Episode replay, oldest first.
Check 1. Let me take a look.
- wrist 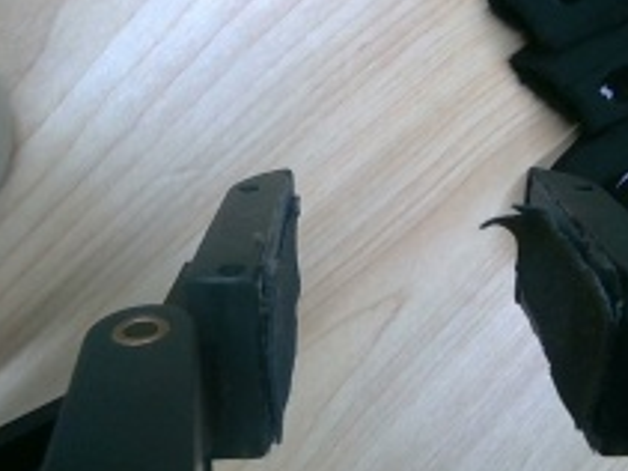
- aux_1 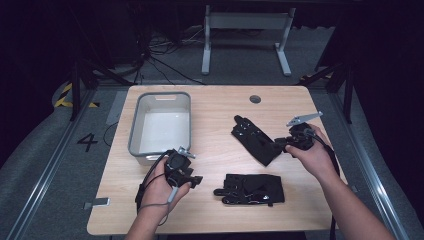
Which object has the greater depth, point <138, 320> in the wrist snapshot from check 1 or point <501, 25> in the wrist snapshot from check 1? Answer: point <501, 25> in the wrist snapshot from check 1
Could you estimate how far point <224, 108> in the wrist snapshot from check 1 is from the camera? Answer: 18.2cm
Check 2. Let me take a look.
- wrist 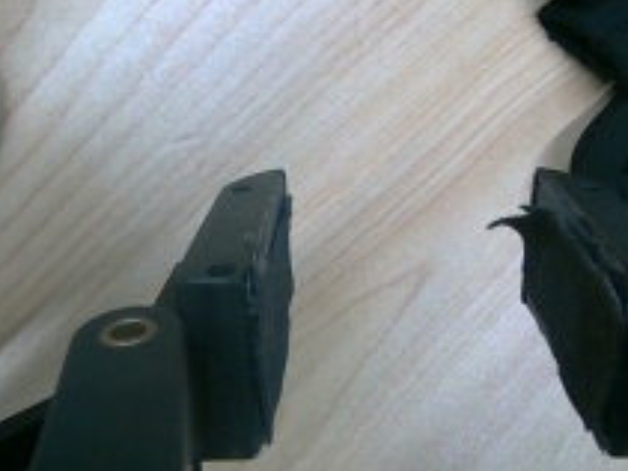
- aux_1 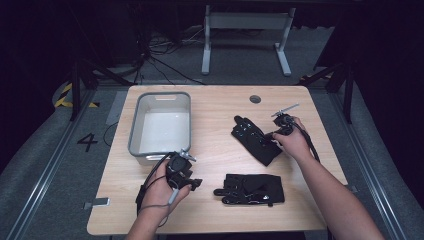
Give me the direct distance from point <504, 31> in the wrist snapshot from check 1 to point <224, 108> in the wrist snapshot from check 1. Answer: 9.0cm
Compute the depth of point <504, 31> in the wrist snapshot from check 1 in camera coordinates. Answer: 19.7cm
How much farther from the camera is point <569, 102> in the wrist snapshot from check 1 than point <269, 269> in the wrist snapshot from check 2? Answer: 9.0cm
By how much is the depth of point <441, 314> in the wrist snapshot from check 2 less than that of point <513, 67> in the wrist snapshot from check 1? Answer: 3.4cm
